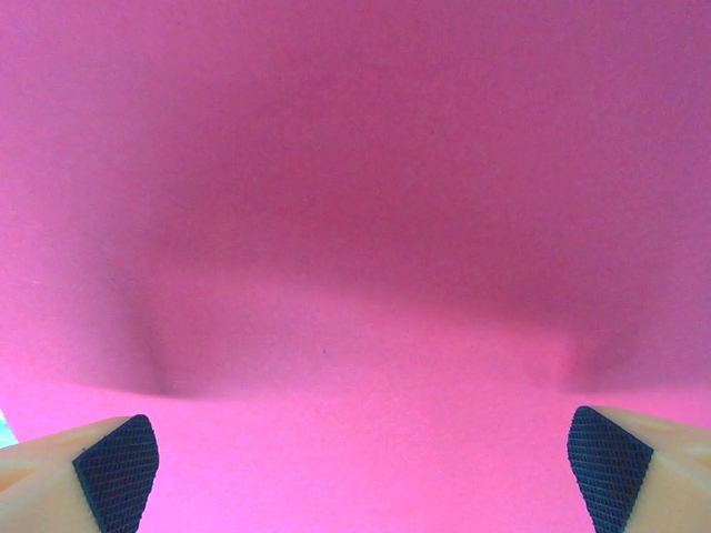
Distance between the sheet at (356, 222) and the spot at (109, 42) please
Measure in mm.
approx. 56 millimetres
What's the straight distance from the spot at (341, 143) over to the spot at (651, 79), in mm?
approx. 59 millimetres
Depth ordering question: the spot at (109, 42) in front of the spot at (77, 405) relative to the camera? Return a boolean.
true
